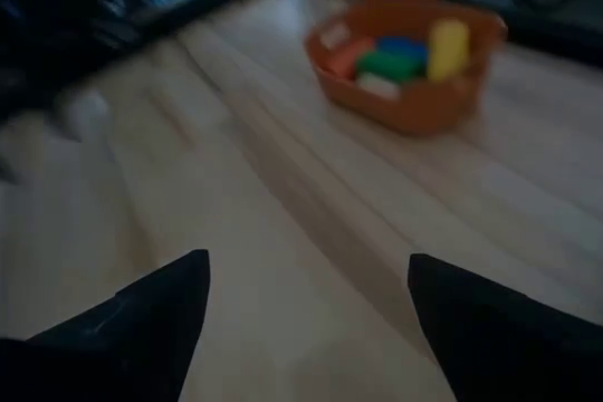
Prompt: whats the distance gripper tips -> the blue block
(in metres) Just the number.
Response: 0.298

